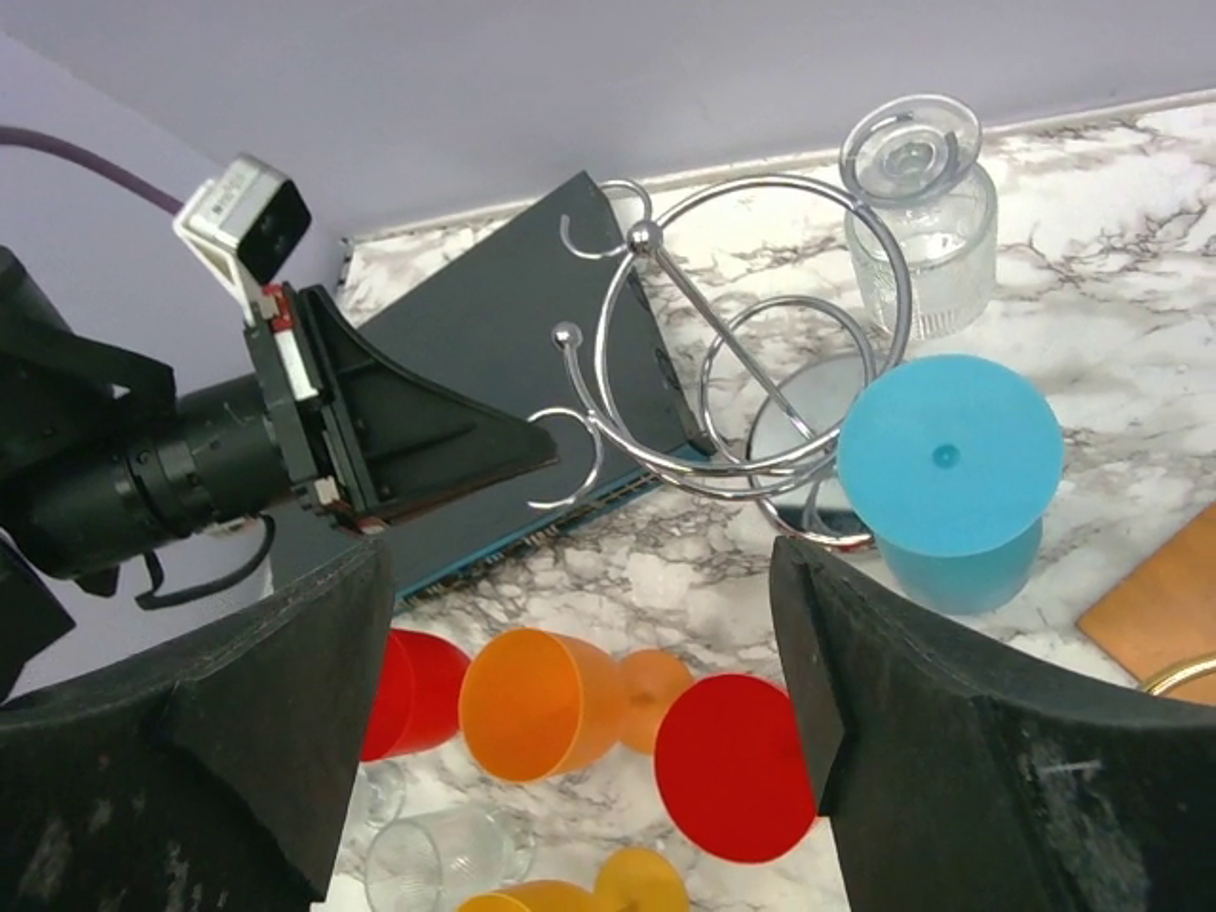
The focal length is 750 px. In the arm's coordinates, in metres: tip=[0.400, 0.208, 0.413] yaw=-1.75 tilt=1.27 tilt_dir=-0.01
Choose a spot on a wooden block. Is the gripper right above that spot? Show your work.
Wooden block: at (1154, 622)
Spot straight below the gripper: (903, 680)
Gap right in the picture ≈ 0.138 m
Gap up in the picture ≈ 0.023 m
Picture right, in the arm's axes = (cos(yaw), sin(yaw)) = (cos(-1.75), sin(-1.75)) = (-0.178, -0.984)
Picture up, in the arm's axes = (-sin(yaw), cos(yaw)) = (0.984, -0.178)
Move = gap right * picture right + gap up * picture up = 0.138 * (-0.178, -0.984) + 0.023 * (0.984, -0.178) = (-0.002, -0.140) m
Target = tip + move = (0.400, 0.208) + (-0.002, -0.140) = (0.398, 0.068) m
Distance to move = sqrt((-0.002)^2 + (-0.140)^2) = 0.140 m
Lined up (within 0.02 m)? 0.140 >= 0.02, so no
